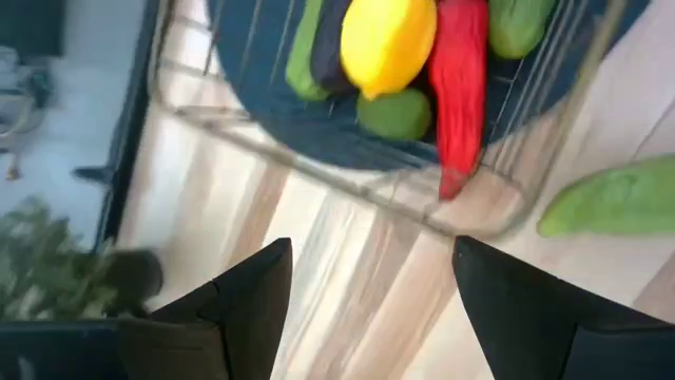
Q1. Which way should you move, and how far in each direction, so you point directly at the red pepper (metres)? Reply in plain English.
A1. 0.061 m to the right and 0.049 m up in the gripper frame.

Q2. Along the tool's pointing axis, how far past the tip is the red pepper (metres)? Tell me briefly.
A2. Still 0.119 m.

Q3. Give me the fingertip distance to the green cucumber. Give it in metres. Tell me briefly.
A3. Roughly 0.153 m.

